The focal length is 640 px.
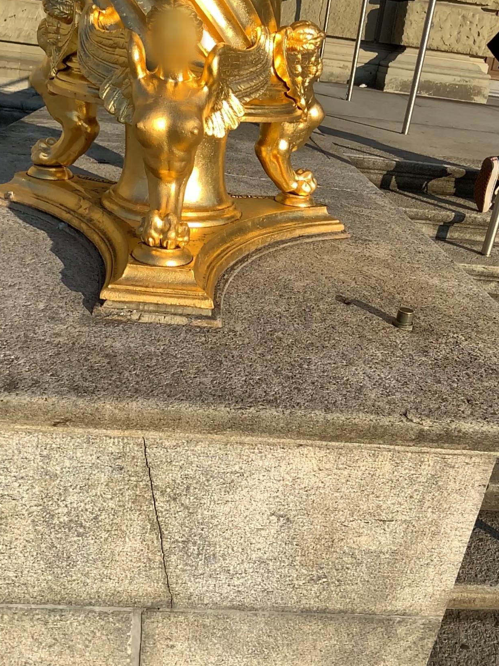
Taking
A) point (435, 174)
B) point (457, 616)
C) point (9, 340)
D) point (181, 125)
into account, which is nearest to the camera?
point (9, 340)

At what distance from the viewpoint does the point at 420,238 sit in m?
1.88

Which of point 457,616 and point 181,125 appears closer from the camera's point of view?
point 181,125

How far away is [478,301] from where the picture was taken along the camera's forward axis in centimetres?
141

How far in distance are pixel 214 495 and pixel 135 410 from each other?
31 cm

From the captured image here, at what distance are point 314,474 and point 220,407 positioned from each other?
0.30m

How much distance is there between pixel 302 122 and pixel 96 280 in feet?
1.94

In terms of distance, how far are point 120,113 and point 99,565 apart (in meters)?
0.84

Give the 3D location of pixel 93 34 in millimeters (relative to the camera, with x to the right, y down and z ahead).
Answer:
(-300, -573, 1245)

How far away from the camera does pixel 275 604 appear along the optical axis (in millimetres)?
1252

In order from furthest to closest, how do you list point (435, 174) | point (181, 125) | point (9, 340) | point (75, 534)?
point (435, 174) > point (75, 534) > point (181, 125) > point (9, 340)

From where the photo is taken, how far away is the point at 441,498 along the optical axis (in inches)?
45.7

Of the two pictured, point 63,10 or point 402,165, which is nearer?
point 63,10

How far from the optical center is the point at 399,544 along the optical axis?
3.94ft

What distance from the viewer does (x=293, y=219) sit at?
63.1 inches

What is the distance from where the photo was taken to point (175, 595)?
1.23 metres

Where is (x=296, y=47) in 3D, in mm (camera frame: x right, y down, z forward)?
(103, -627, 1413)

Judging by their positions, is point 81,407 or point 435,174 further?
point 435,174

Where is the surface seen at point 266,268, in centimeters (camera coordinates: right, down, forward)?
(4, -14, 140)

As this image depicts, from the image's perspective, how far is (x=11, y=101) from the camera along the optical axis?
8.02ft

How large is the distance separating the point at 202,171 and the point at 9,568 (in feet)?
2.85

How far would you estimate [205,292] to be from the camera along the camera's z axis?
115 cm

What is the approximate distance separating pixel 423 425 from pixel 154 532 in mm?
526
